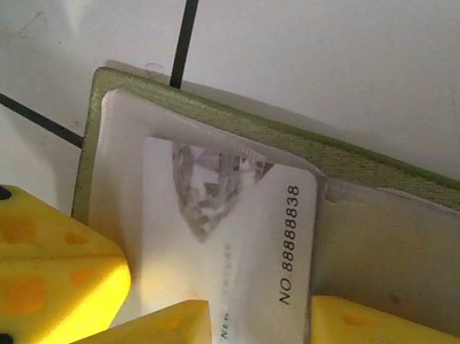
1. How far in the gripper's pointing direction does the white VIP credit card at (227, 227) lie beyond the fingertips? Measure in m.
0.018
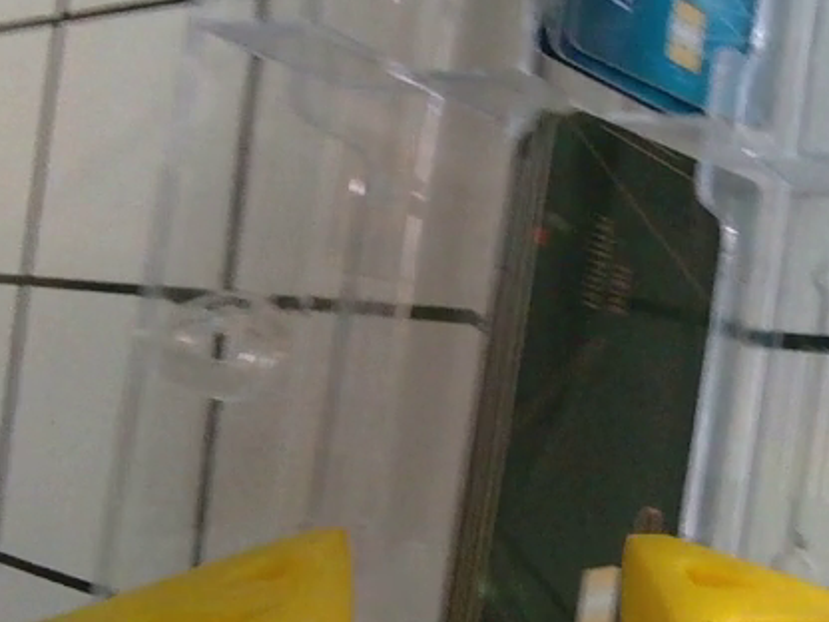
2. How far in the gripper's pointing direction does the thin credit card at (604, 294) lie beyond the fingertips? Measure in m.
0.042
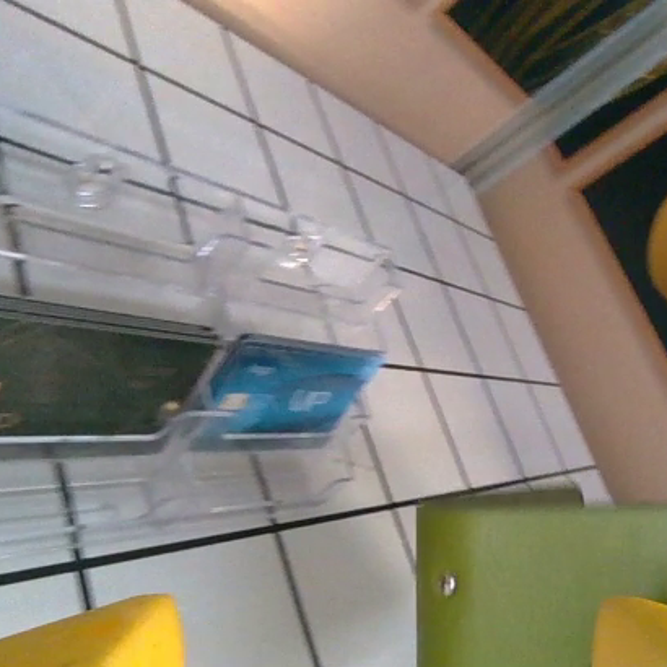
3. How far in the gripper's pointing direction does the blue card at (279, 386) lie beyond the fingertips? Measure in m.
0.175
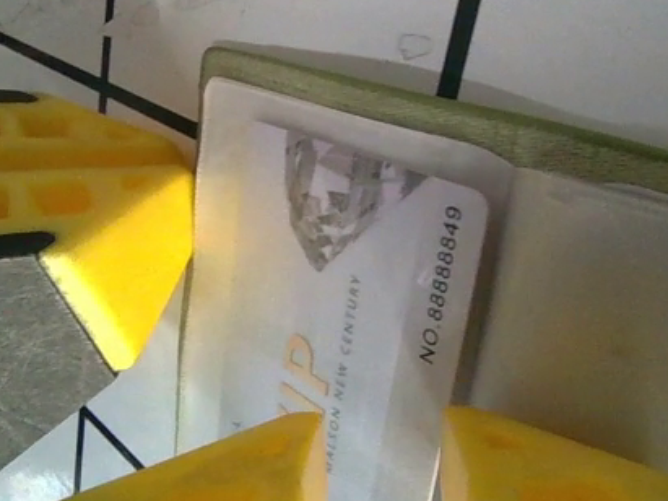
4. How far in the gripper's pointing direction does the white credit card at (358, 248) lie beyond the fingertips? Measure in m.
0.024
